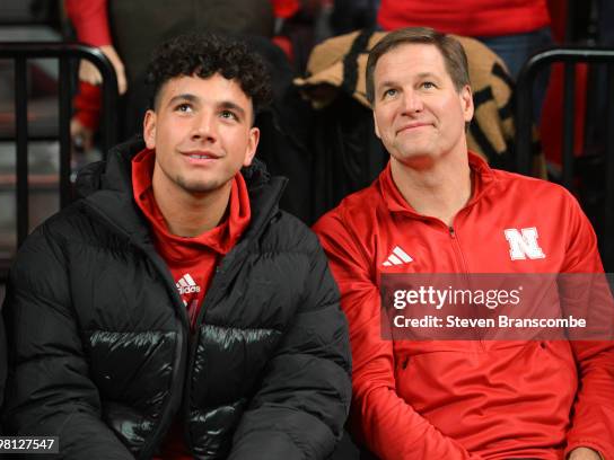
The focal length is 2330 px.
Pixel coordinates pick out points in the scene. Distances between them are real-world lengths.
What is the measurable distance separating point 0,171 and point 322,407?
4.77 meters

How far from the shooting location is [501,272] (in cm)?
611

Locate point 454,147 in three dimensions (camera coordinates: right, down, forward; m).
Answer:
(0.40, -0.22, 6.30)

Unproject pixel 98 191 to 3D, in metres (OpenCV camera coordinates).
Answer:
(-0.50, -0.09, 5.64)

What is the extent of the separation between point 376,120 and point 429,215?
1.05 feet

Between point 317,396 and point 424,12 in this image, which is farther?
point 424,12

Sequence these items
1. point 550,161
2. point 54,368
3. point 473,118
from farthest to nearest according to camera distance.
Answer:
1. point 550,161
2. point 473,118
3. point 54,368

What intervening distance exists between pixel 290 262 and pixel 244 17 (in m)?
2.72

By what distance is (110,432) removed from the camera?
17.3ft

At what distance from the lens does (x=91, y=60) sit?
7.44m

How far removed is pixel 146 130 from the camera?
19.5ft

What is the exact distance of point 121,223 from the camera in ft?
18.0

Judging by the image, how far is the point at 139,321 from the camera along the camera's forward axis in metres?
5.45

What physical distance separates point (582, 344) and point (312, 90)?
5.98ft

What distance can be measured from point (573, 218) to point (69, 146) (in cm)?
196

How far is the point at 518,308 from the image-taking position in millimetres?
6103

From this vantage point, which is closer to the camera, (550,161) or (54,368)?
(54,368)

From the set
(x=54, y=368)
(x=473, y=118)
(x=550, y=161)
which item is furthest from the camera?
(x=550, y=161)

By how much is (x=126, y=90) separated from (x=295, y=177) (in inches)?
27.2

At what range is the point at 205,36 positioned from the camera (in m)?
5.85

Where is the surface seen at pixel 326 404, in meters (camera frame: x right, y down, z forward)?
(0.05, 0.42, 5.54)

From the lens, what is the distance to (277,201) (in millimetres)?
5891
